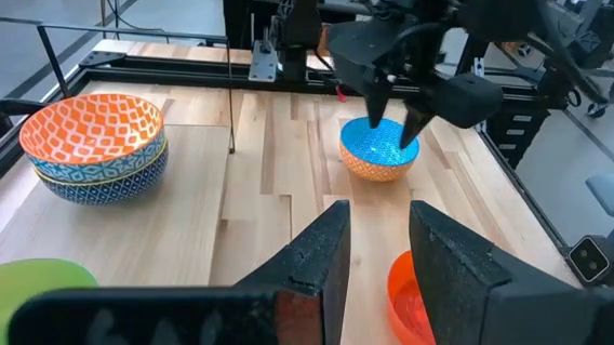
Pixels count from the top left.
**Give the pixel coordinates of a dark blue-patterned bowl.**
(103, 181)

